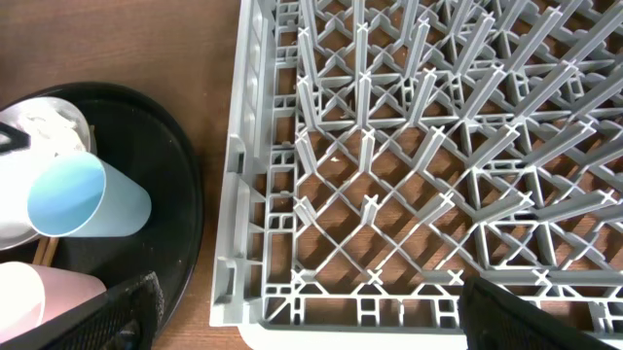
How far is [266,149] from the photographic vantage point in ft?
1.062

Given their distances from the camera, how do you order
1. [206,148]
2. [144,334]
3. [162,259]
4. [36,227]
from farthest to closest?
[206,148], [162,259], [36,227], [144,334]

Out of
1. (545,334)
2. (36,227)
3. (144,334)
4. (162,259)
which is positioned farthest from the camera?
(162,259)

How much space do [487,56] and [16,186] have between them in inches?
22.43

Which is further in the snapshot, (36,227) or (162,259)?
(162,259)

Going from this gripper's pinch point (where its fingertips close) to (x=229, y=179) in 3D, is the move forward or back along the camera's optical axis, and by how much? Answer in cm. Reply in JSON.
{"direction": "forward", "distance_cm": 14.7}

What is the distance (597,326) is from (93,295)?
1.490 feet

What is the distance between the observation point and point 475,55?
1.034 feet

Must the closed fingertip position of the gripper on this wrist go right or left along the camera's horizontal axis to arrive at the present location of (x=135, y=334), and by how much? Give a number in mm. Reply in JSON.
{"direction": "left", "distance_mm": 46}

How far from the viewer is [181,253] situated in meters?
0.330

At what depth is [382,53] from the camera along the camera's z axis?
35.3 centimetres

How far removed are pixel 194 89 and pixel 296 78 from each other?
5.22 inches

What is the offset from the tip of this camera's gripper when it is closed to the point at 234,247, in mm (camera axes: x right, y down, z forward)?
(-57, 21, 147)

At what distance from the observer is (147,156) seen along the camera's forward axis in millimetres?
372

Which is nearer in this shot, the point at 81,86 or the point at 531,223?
the point at 531,223

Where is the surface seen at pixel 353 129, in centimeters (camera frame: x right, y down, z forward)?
(4.7, -4.7, 33.2)

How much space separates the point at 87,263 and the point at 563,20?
58.2 centimetres

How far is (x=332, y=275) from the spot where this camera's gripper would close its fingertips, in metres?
0.221

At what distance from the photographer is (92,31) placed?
452mm

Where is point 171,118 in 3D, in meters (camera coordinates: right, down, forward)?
(-0.157, -0.065, 0.362)

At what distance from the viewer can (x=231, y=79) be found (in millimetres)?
395

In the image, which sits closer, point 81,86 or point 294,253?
point 294,253

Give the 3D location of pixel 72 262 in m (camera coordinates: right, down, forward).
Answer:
(-0.259, 0.096, 0.343)

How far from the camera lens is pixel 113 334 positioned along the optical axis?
0.074 metres

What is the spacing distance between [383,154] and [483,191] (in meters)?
0.103

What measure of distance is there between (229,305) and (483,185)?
0.257 m

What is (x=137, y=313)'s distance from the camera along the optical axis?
83mm
